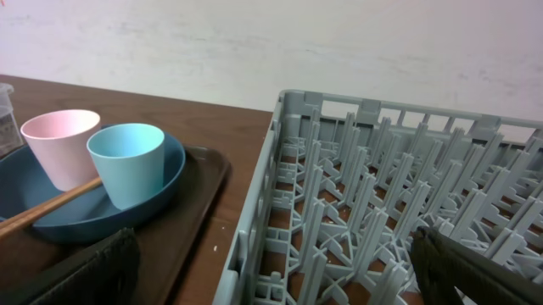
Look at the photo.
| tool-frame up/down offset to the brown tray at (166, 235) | down by 138 mm |
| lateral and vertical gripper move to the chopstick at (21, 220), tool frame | left by 207 mm, down by 76 mm |
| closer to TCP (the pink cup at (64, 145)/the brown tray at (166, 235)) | the brown tray |
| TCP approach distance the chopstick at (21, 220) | 109 mm |
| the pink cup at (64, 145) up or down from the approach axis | down |
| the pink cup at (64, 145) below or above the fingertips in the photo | above |
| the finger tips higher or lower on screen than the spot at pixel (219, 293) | higher |
